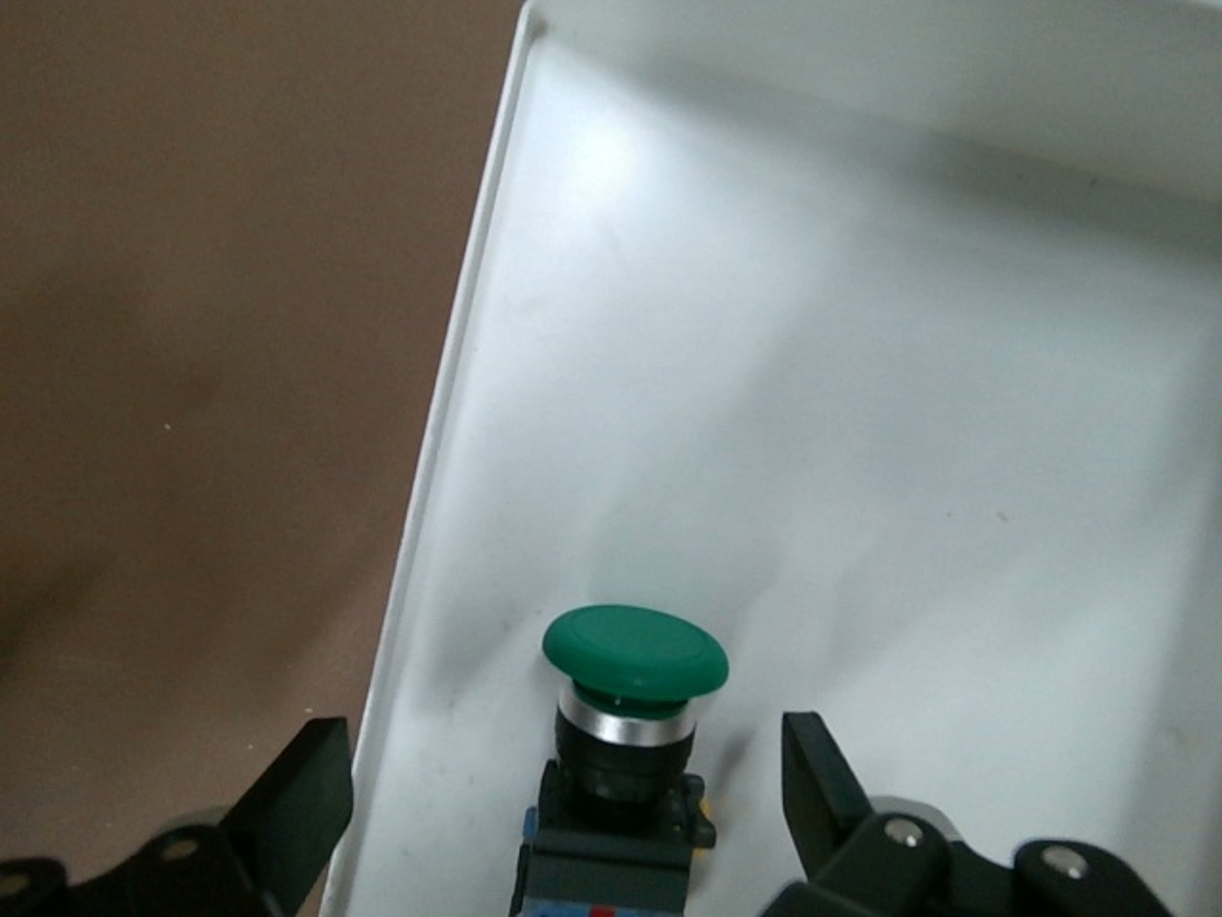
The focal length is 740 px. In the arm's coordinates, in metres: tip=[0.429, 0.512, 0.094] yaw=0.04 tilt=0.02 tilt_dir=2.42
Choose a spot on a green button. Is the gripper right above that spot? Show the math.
Green button: pixel (634, 661)
Spot straight below the gripper: (566, 730)
Error right in the picture ≈ 0.015 m
Error up in the picture ≈ 0.021 m
Picture right, in the arm's axes = (cos(yaw), sin(yaw)) = (cos(0.04), sin(0.04)) = (0.999, 0.040)
Picture up, in the arm's axes = (-sin(yaw), cos(yaw)) = (-0.040, 0.999)
Move = error right × picture right + error up × picture up = 0.015 × (0.999, 0.040) + 0.021 × (-0.040, 0.999) = (0.014, 0.022) m
Target = tip + move = (0.429, 0.512) + (0.014, 0.022) = (0.443, 0.534) m
Distance to move = √(0.014² + 0.022²) = 0.026 m
Lined up (within 0.02 m)? 0.026 ≥ 0.02, so no
